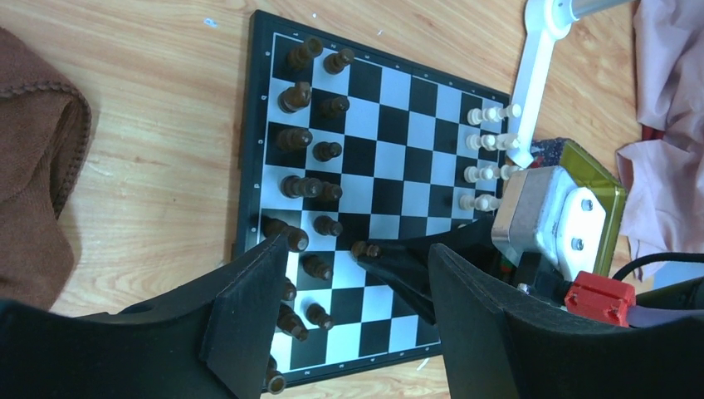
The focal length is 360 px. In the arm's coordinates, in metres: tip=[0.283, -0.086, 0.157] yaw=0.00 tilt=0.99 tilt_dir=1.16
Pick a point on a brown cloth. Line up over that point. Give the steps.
Brown cloth: pixel (45, 110)
Going straight down, the gripper lands at: (266, 226)
Offset right in the picture ~ -0.122 m
Offset up in the picture ~ 0.064 m
Picture right, in the arm's axes = (cos(yaw), sin(yaw)) = (cos(0.00), sin(0.00)) = (1.000, 0.000)
Picture up, in the arm's axes = (-sin(yaw), cos(yaw)) = (0.000, 1.000)
Move = offset right * picture right + offset up * picture up = -0.122 * (1.000, 0.000) + 0.064 * (0.000, 1.000) = (-0.122, 0.064) m
Goal = tip + move = (0.283, -0.086) + (-0.122, 0.064) = (0.161, -0.022) m
Distance to move = sqrt((-0.122)**2 + 0.064**2) = 0.138 m
Already lined up (within 0.02 m)? 0.138 >= 0.02, so no
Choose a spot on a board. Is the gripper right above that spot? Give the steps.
Board: pixel (402, 130)
Going straight down, the gripper lands at: (266, 226)
Offset right in the picture ~ 0.120 m
Offset up in the picture ~ 0.084 m
Picture right, in the arm's axes = (cos(yaw), sin(yaw)) = (cos(0.00), sin(0.00)) = (1.000, 0.000)
Picture up, in the arm's axes = (-sin(yaw), cos(yaw)) = (0.000, 1.000)
Move = offset right * picture right + offset up * picture up = 0.120 * (1.000, 0.000) + 0.084 * (0.000, 1.000) = (0.120, 0.084) m
Goal = tip + move = (0.283, -0.086) + (0.120, 0.084) = (0.403, -0.002) m
Distance to move = sqrt(0.120**2 + 0.084**2) = 0.146 m
Lined up (within 0.02 m)? 0.146 >= 0.02, so no
